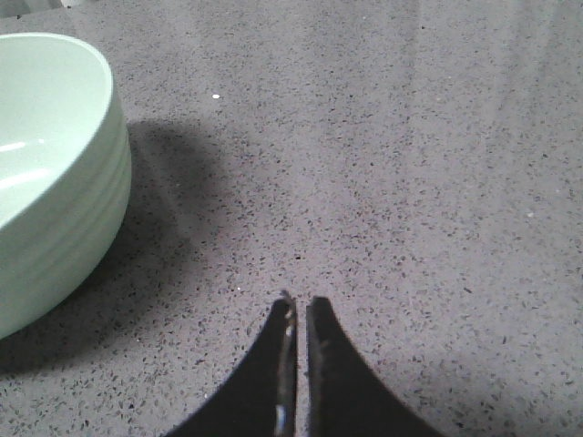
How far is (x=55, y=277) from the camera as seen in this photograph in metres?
0.197

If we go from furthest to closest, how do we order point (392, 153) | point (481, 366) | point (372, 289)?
1. point (392, 153)
2. point (372, 289)
3. point (481, 366)

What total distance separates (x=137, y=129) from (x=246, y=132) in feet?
0.304

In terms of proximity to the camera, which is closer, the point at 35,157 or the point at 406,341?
the point at 406,341

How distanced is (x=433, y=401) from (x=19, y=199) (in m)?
0.284

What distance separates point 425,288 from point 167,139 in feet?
0.733

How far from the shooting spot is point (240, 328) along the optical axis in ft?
0.756

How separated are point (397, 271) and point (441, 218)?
4.5 cm

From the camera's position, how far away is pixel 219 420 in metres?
0.067

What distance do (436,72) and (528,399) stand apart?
25.0cm

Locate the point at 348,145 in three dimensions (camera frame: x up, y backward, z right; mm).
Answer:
(45, -313, 37)

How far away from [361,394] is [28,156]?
31.4cm

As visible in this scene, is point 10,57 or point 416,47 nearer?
point 10,57

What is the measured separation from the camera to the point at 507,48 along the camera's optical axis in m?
0.362

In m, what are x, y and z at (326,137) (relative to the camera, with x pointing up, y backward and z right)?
(0.051, -0.321, 0.023)

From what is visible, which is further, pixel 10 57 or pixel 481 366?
pixel 10 57

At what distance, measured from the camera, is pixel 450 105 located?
32.6cm

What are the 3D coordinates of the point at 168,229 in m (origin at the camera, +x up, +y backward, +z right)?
(-0.013, -0.283, -0.080)

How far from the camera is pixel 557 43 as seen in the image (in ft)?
1.174

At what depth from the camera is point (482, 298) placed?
0.224m

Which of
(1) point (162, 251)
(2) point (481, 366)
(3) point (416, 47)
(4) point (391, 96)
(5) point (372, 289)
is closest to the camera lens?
(2) point (481, 366)

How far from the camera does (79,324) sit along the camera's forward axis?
245mm

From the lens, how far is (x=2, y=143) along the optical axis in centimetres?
30.4
